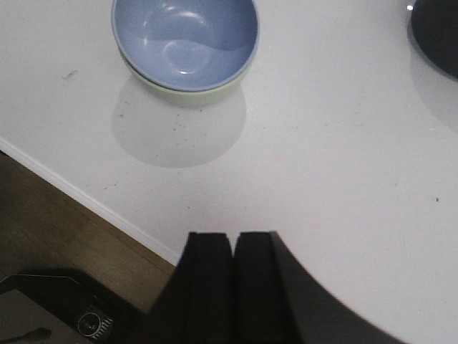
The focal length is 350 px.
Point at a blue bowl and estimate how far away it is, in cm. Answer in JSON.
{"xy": [188, 46], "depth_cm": 38.3}
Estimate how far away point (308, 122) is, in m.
0.380
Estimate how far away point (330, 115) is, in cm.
38.7
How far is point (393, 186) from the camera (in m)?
0.360
